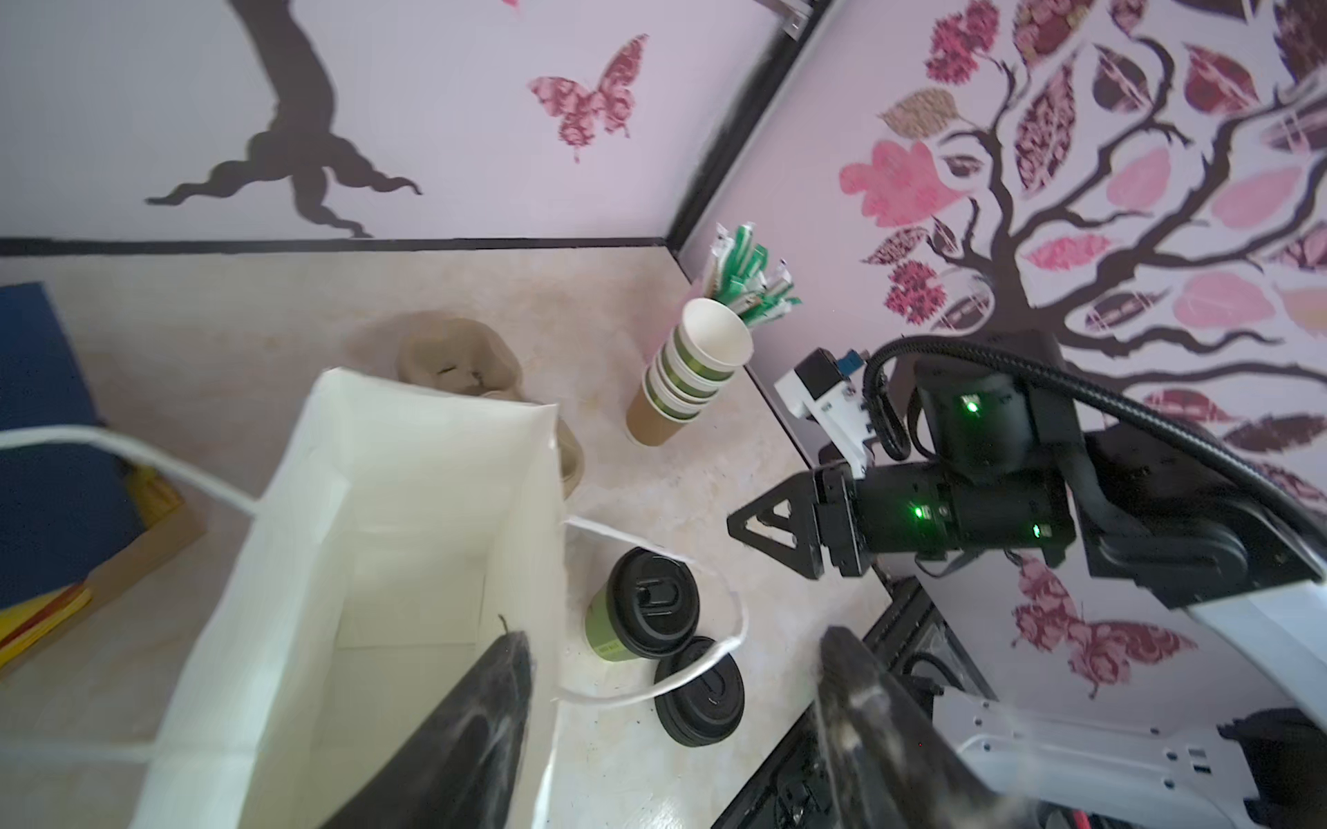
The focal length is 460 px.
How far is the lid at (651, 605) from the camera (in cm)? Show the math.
True size ~ 8.4 cm
Edges: (607, 589), (697, 623)
Size in pixels = sqrt((697 - 607)**2 + (623 - 589)**2) = 96 px
Depth = focal length * true size / size in pixels = 460 * 8.4 / 96 = 40.2 cm
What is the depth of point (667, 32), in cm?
63.5
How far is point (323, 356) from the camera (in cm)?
49.0
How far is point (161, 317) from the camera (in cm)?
43.5
